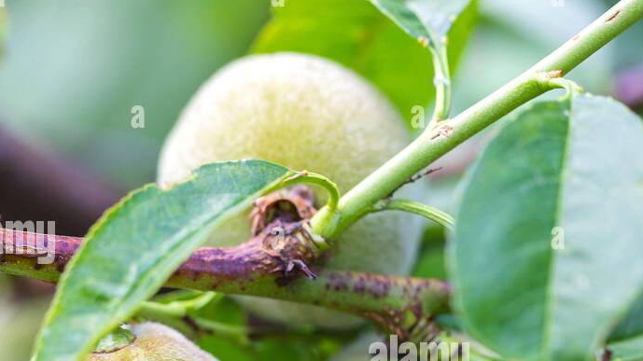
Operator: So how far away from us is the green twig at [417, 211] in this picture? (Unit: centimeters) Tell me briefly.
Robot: The camera is separated from the green twig at [417, 211] by 24.0 cm.
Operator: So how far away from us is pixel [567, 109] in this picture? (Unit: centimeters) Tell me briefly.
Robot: The camera is separated from pixel [567, 109] by 21.3 cm.
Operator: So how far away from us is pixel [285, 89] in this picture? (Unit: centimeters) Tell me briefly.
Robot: The camera is separated from pixel [285, 89] by 27.4 cm.
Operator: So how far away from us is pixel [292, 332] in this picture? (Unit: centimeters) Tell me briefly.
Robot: The camera is separated from pixel [292, 332] by 28.9 cm.
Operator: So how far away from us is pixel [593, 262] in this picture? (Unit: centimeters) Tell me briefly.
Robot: The camera is separated from pixel [593, 262] by 19.3 cm.
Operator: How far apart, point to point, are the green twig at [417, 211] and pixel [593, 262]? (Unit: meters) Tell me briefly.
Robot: A straight line from the green twig at [417, 211] to pixel [593, 262] would be 0.052 m long.
